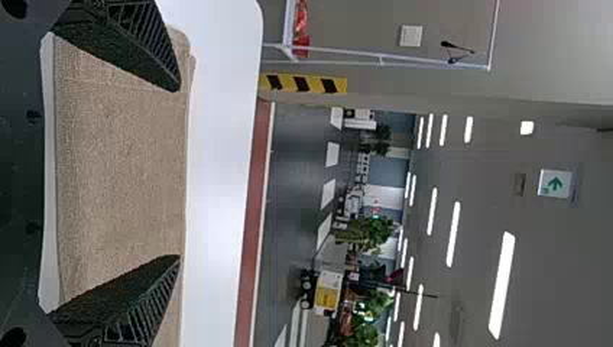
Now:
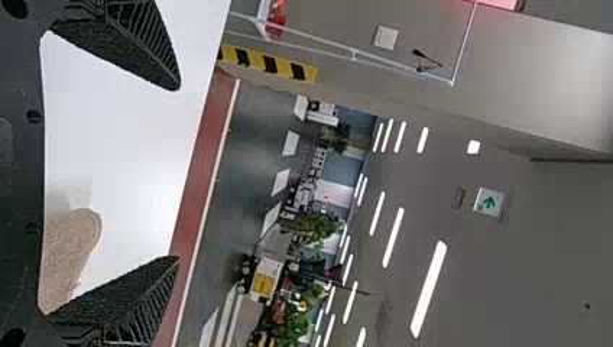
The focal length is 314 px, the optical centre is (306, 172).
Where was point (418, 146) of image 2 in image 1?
[465, 136]
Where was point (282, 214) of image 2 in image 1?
[335, 225]
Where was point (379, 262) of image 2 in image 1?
[442, 262]
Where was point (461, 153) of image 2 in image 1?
[514, 136]
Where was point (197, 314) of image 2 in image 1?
[267, 332]
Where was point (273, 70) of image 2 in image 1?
[306, 88]
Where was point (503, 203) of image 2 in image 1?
[573, 182]
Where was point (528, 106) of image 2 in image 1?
[581, 75]
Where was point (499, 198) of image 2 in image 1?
[566, 178]
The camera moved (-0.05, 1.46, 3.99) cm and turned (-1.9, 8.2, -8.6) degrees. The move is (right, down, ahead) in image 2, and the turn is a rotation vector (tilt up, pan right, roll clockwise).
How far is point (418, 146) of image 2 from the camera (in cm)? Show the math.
In image 1: (465, 136)
Lens distortion: small
Without the rotation = (465, 136) rotated by (1.9, -8.2, 8.6) degrees = (417, 148)
Shift in y = 148 - 146 = 2 px, too small to triangulate
Depth by eye ~ 637.6 cm
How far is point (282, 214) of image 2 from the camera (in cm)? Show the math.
In image 1: (335, 225)
Lens distortion: small
Without the rotation = (335, 225) rotated by (1.9, -8.2, 8.6) degrees = (283, 215)
Shift in x = 283 - 282 = 1 px, too small to triangulate
Depth by eye ~ 901.4 cm
